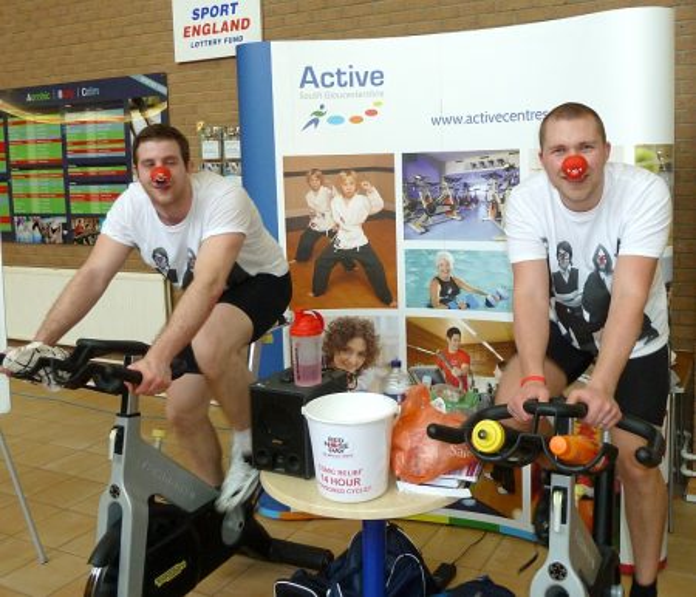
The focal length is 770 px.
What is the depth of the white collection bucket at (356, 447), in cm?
168.5
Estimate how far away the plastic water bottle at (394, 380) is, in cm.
279.3
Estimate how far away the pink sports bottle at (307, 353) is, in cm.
207.2
